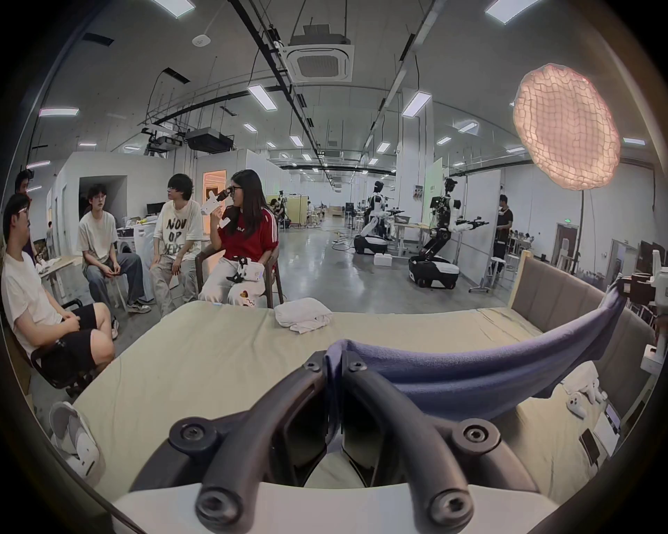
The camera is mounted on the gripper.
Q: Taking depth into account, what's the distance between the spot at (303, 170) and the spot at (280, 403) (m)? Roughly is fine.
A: 7.81 metres
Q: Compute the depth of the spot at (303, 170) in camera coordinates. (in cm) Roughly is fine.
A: 683 centimetres
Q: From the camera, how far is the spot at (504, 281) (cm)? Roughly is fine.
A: 296 centimetres
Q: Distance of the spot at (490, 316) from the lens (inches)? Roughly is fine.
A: 34 inches
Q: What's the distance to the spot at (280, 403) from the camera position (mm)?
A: 61 millimetres
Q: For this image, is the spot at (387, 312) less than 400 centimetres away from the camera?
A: yes
